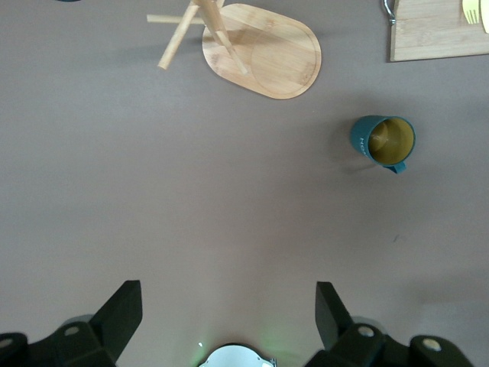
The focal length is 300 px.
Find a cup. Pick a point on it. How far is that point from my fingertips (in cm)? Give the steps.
Where the fingertips would meet: pixel (228, 298), depth ≈ 16.4 cm
Cup: pixel (384, 139), depth ≈ 57.5 cm
Forward = object depth − fingertip depth = 57.5 − 16.4 = 41.1 cm
Right of the fingertips ≈ 27.9 cm
Down from the fingertips ≈ -15.4 cm
Total distance = √(forward² + right² + down²) = √(41.1² + 27.9² + (-15.4)²) = 52.0 cm
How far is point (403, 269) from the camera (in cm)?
65.9
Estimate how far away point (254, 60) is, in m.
0.54
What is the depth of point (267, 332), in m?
0.71
